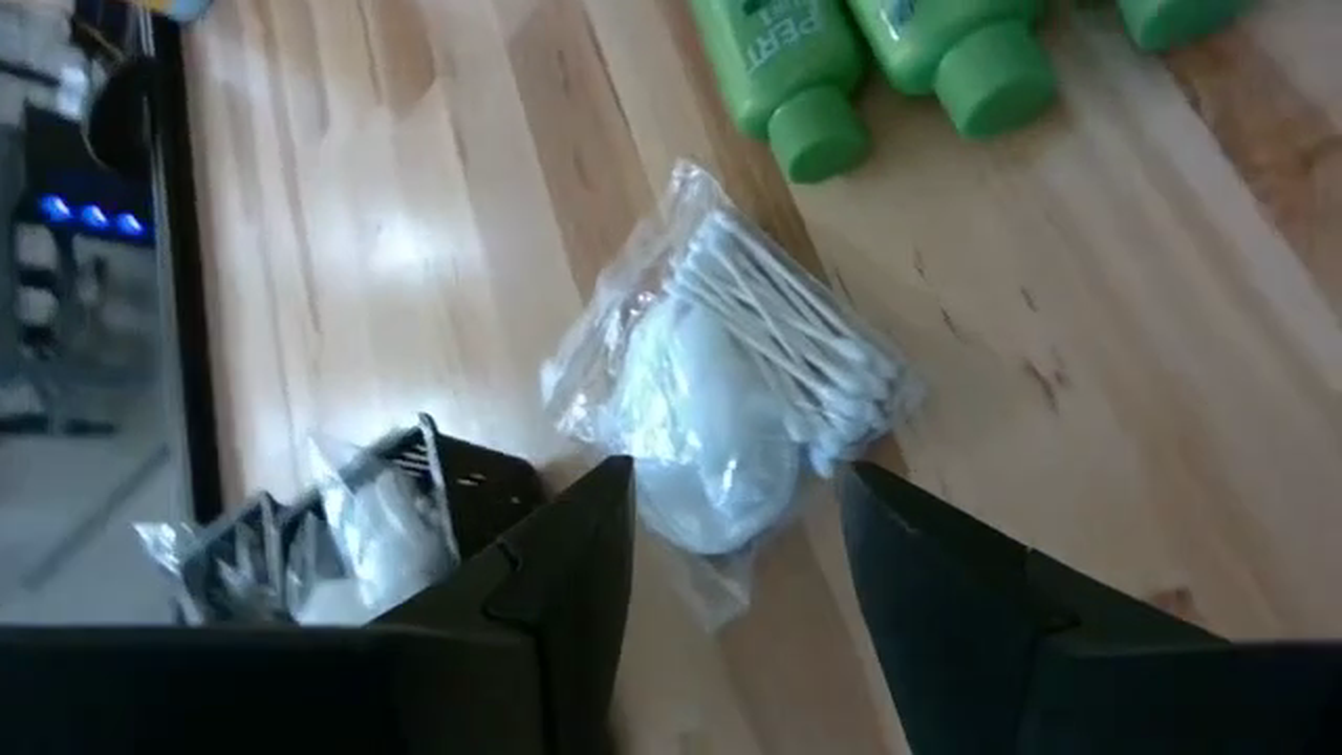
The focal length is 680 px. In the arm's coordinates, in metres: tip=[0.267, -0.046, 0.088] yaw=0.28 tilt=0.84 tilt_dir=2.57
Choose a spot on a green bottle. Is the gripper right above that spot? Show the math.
Green bottle: pixel (781, 42)
Going straight down, the gripper lands at: (908, 521)
Gap right in the image ≈ -0.011 m
Gap up in the image ≈ 0.123 m
Image right, in the arm's axes = (cos(yaw), sin(yaw)) = (cos(0.28), sin(0.28)) = (0.961, 0.276)
Image up, in the arm's axes = (-sin(yaw), cos(yaw)) = (-0.276, 0.961)
Move = gap right × image right + gap up × image up = -0.011 × (0.961, 0.276) + 0.123 × (-0.276, 0.961) = (-0.045, 0.115) m
Goal = tip + move = (0.267, -0.046) + (-0.045, 0.115) = (0.222, 0.069) m
Length of the move = √((-0.045)² + 0.115²) = 0.123 m
Lined up (within 0.02 m)? 0.123 ≥ 0.02, so no
